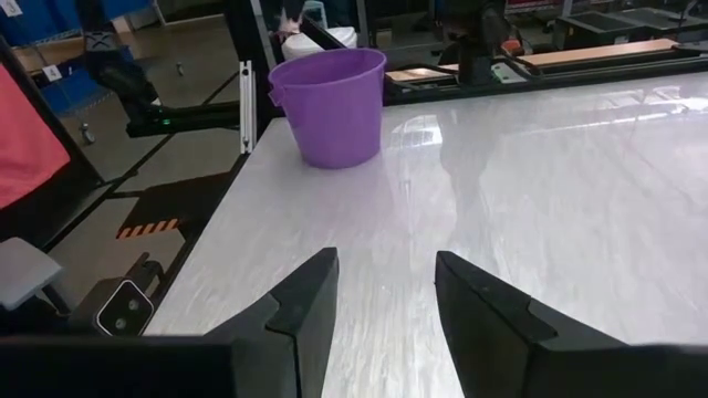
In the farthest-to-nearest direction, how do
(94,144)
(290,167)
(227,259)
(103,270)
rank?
(94,144)
(103,270)
(290,167)
(227,259)

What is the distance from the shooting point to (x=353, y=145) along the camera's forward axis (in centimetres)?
44.3

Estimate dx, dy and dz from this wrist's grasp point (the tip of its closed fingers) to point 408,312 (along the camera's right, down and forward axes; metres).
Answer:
(0.031, 0.068, 0.169)

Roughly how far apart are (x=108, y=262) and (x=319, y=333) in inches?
77.24

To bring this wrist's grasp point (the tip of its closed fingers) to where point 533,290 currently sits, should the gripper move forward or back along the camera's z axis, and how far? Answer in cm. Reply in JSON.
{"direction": "forward", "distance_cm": 16.9}

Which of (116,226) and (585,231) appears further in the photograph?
(116,226)

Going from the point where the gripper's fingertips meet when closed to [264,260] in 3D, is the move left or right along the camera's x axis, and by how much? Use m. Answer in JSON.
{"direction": "left", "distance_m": 0.097}

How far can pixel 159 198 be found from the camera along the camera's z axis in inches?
81.10

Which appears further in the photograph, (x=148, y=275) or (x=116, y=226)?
(x=116, y=226)

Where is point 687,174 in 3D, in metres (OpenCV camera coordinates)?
(0.337, -0.027, 0.361)

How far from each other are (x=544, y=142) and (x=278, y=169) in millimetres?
343

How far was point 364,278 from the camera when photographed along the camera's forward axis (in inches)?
12.28

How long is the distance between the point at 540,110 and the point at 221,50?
4365 millimetres

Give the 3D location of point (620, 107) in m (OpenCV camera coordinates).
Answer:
(0.364, -0.128, 0.489)

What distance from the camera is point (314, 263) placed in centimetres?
9.2

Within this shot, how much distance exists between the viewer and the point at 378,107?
44.2 cm

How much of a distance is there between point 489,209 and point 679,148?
0.782 ft

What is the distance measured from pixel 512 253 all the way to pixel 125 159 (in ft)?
9.630

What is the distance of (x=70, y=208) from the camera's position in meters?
2.061

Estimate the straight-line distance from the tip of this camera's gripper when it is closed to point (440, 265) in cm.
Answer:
1.6

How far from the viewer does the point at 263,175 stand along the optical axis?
18.69 inches

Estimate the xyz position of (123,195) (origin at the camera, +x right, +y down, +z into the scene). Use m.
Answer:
(-1.391, -0.034, 2.146)

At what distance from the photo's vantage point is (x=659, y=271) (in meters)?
0.276

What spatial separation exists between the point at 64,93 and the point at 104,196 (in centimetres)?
167.6

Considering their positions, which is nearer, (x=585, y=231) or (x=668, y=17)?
(x=585, y=231)

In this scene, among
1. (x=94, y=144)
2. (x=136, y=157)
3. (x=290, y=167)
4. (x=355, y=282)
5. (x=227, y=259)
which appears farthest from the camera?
(x=94, y=144)

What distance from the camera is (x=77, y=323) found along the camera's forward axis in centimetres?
25.8
